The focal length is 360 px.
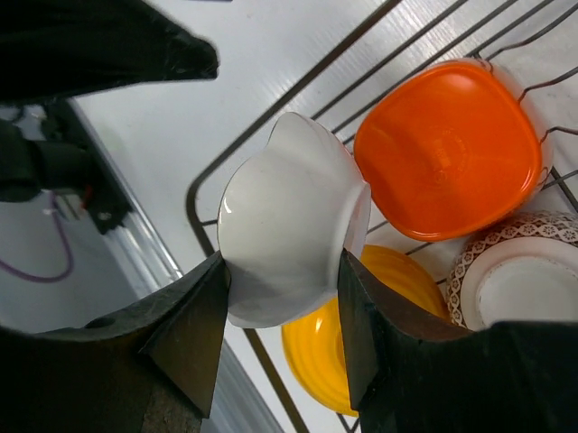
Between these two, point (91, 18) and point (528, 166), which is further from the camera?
point (528, 166)

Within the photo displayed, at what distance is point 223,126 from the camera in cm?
36.6

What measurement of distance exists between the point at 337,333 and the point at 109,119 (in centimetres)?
39.7

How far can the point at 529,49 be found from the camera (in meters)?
0.235

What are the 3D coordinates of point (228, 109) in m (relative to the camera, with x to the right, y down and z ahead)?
(-0.068, -0.106, 0.359)

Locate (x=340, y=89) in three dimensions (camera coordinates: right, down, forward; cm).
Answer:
(3.8, -10.6, 30.2)

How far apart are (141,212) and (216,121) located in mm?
165

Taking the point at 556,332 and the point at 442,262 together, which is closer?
the point at 556,332

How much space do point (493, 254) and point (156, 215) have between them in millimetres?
368

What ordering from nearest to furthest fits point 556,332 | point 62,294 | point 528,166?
1. point 556,332
2. point 528,166
3. point 62,294

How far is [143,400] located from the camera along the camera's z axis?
0.217 ft

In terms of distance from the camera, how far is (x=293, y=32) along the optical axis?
313 millimetres

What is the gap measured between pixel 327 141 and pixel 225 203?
0.166 ft

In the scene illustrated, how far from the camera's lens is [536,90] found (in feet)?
0.778

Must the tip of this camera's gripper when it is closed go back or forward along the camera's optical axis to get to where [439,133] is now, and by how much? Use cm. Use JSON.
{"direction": "forward", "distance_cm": 3.1}

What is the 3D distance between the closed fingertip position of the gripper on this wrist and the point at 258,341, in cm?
27.0

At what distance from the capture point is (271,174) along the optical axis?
5.12 inches

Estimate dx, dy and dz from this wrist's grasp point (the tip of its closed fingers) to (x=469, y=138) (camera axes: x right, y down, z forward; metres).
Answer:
(0.091, -0.056, 0.025)

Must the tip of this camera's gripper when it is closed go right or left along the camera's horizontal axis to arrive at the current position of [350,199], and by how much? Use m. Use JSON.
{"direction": "right", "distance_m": 0.027}

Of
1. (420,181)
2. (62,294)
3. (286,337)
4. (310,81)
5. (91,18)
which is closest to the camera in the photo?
(91,18)

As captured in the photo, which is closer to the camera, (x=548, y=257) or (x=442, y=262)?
(x=548, y=257)

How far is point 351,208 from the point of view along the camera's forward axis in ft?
0.448

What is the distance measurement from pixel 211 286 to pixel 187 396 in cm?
3.4

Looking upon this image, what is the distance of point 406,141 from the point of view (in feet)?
0.618

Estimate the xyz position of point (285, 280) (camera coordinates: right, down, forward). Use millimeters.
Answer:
(-4, 25, 133)

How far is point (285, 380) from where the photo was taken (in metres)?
0.380

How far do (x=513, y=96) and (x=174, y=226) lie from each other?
36.3cm
